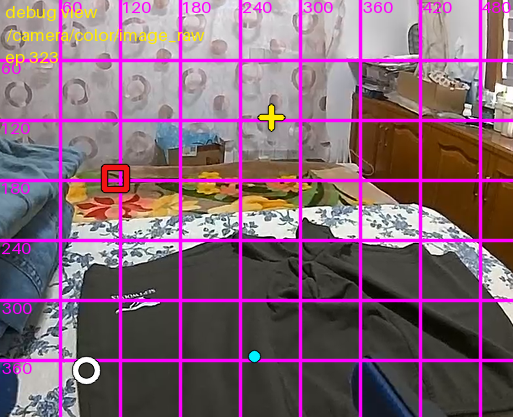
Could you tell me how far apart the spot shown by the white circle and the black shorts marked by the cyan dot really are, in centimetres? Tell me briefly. It's about 13.0 cm.
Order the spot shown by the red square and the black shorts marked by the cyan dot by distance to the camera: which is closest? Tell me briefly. That would be the black shorts marked by the cyan dot.
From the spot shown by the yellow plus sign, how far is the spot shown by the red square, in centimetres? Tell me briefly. Around 115.2 cm.
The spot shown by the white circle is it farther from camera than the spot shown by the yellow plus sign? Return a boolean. False
